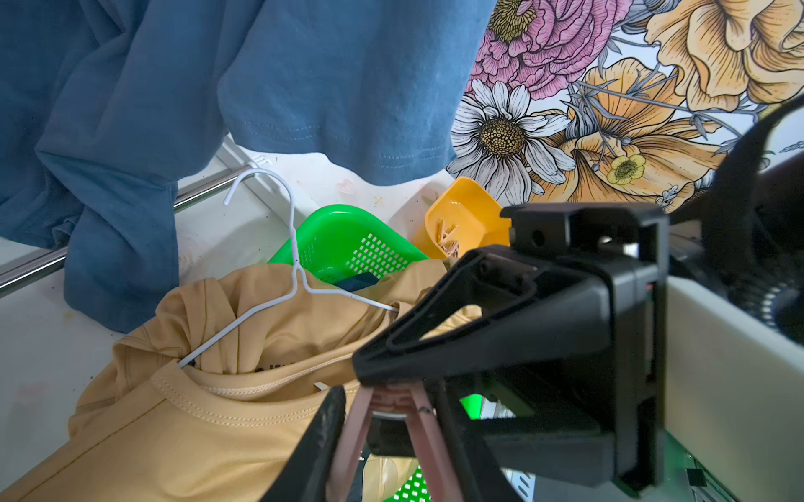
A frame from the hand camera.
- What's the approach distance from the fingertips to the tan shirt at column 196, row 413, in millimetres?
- 49mm
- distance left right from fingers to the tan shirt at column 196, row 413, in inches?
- 4.8in to the left
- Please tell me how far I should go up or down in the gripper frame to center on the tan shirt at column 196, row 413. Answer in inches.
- 3.1in down
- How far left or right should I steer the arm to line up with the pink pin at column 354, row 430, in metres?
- 0.011m to the left
